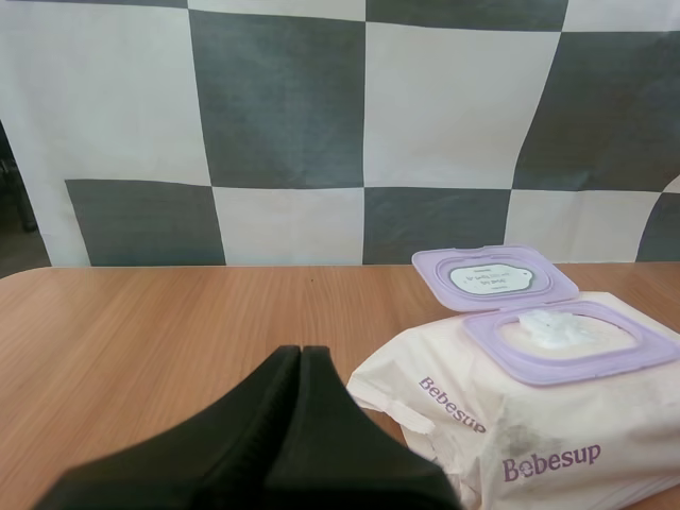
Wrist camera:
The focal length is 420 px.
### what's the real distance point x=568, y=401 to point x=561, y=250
29.9 cm.

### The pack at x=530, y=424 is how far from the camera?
19.7 cm.

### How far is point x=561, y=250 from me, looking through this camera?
45.9 cm.

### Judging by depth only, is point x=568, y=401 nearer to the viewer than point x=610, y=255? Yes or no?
Yes.

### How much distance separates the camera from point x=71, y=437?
26.4 cm.

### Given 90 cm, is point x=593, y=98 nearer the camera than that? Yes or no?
Yes.

